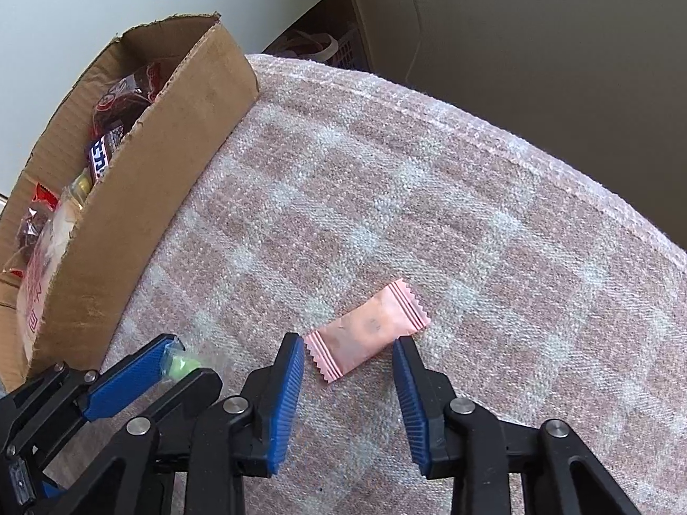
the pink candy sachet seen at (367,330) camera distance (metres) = 0.133
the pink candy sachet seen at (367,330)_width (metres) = 0.021
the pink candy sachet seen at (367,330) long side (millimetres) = 51
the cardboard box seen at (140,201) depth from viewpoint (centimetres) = 14.2
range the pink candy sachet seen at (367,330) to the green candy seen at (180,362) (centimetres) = 8.7
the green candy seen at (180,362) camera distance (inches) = 5.2
